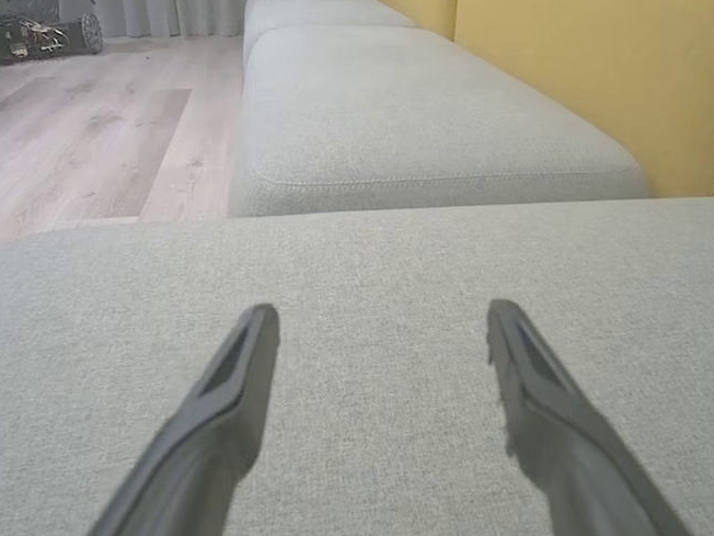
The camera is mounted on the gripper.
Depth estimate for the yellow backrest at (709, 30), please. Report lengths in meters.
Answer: 0.649 m
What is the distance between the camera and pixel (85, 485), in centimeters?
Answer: 24.4 cm
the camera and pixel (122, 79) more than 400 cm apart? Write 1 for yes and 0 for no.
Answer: 0
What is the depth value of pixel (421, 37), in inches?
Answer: 53.8 in
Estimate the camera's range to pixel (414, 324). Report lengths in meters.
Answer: 0.330 m
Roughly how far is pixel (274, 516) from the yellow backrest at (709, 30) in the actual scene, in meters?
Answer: 0.758 m
